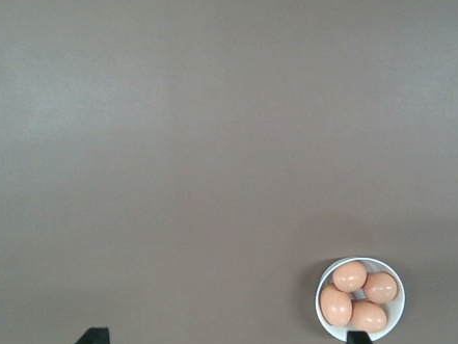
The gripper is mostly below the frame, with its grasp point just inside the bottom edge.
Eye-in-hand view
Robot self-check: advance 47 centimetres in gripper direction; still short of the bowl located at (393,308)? Nope.
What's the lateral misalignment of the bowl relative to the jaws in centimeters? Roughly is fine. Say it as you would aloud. Nineteen centimetres to the right.
